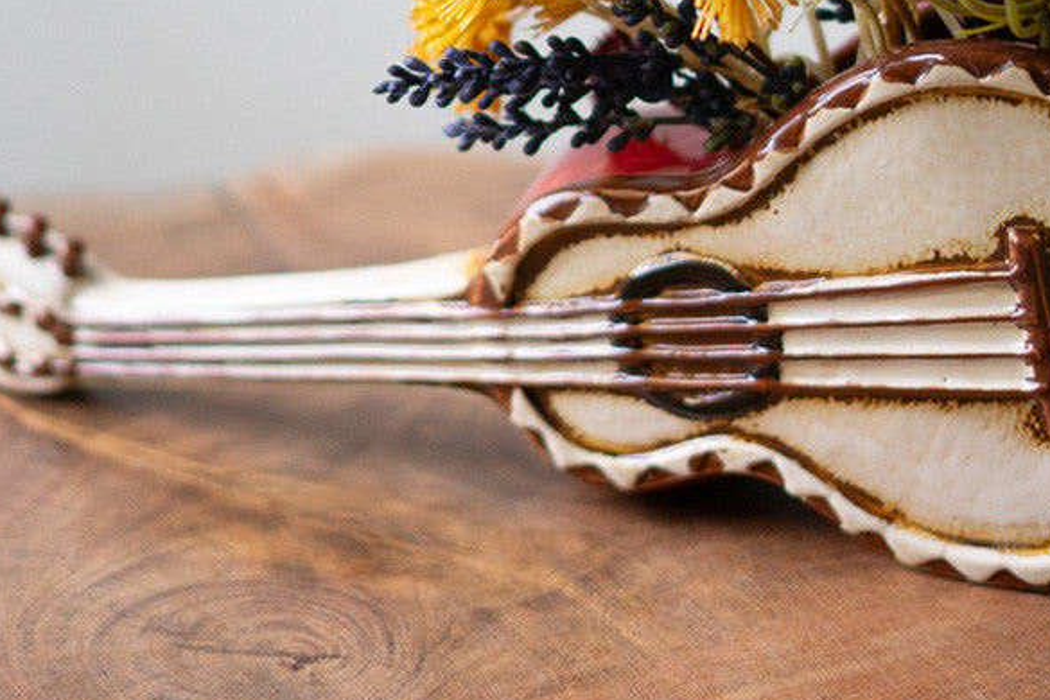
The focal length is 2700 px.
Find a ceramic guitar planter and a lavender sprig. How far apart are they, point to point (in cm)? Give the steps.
Ceramic guitar planter: at (772, 309), depth ≈ 50.0 cm
Lavender sprig: at (569, 94), depth ≈ 50.2 cm
Difference across the image ≈ 5.5 cm
Depth difference = 50.2 − 50.0 = 0.2 cm
Total distance = √(difference across the image² + depth difference²) = √(5.5² + 0.2²) = 5.5 cm
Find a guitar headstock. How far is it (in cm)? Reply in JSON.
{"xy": [0, 297], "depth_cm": 58.6}
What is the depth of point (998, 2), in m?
0.48
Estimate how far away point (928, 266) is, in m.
0.48
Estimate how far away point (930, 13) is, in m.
0.50
